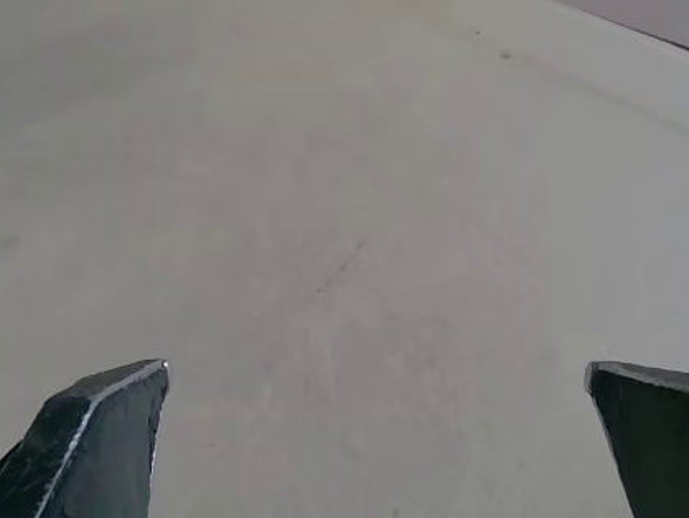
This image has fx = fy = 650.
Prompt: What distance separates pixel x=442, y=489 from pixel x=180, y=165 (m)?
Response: 0.15 meters

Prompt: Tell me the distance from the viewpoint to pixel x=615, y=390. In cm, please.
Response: 9 centimeters

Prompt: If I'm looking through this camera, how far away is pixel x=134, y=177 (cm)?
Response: 24 centimeters

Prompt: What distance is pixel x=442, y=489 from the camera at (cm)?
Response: 16 centimeters

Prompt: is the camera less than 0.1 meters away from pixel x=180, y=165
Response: No

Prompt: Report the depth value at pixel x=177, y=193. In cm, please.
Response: 23 centimeters

